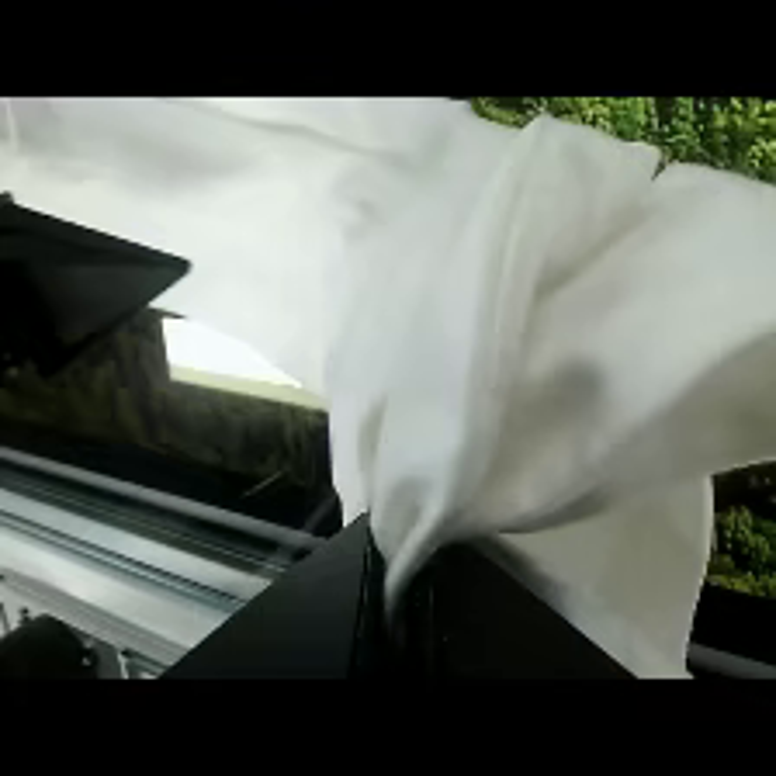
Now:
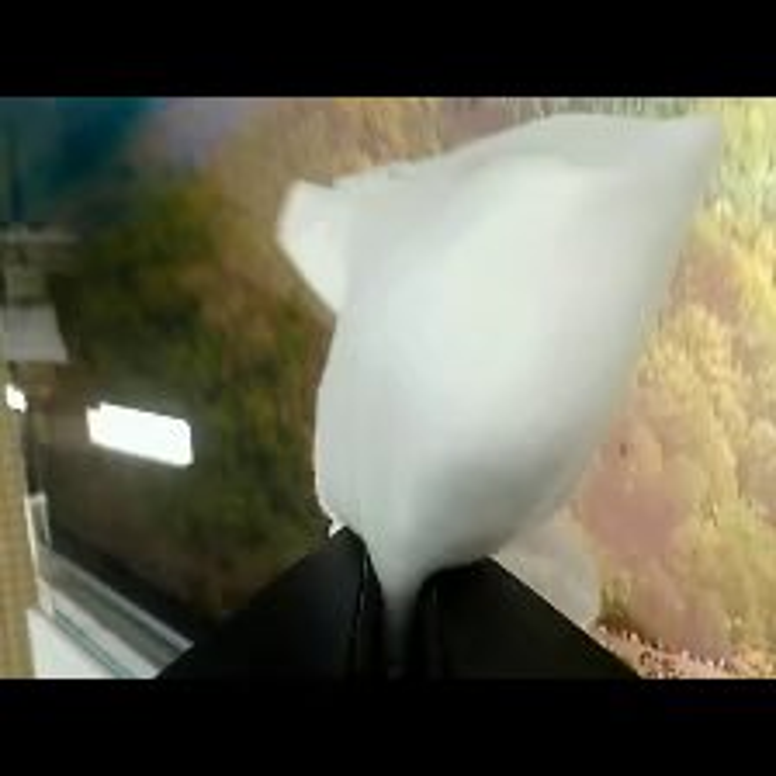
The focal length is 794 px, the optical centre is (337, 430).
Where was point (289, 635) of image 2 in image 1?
on the gripper
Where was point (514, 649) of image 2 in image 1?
on the gripper
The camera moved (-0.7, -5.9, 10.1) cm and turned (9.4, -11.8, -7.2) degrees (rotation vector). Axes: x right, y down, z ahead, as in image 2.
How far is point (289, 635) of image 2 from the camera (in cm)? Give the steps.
Match in image 1: it moves with the camera, so can't triangulate
Estimated depth ≈ 11.5 cm
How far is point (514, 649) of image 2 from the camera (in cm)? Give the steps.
Match in image 1: it moves with the camera, so can't triangulate
Estimated depth ≈ 11.2 cm
